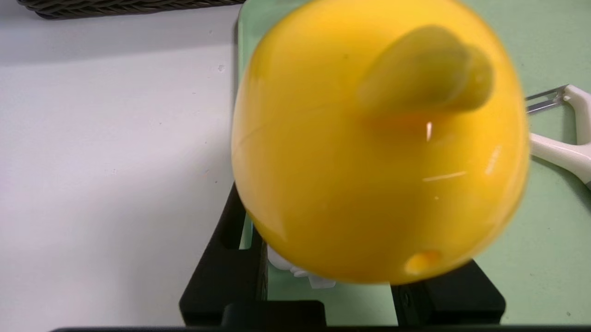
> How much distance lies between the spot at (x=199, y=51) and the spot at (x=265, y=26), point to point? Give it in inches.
The vector from the spot at (x=199, y=51) to the spot at (x=265, y=26) has a length of 2.1 inches.
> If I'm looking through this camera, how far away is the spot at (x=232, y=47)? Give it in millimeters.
The spot at (x=232, y=47) lies at roughly 220 millimeters from the camera.
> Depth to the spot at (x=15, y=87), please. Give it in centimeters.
Relative to the camera, the spot at (x=15, y=87) sits at a depth of 20.4 centimeters.
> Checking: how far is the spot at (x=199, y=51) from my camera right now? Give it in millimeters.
Measured from the camera, the spot at (x=199, y=51) is 219 millimeters away.
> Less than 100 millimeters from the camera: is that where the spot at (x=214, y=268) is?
yes
